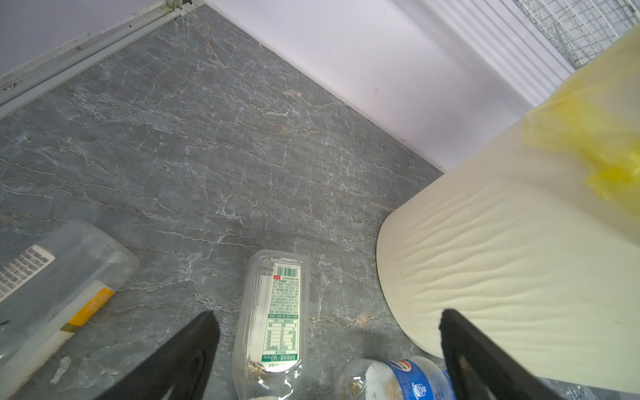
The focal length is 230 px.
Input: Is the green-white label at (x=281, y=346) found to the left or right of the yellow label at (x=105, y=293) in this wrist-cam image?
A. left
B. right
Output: B
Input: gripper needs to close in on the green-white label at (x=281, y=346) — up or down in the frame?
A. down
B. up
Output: A
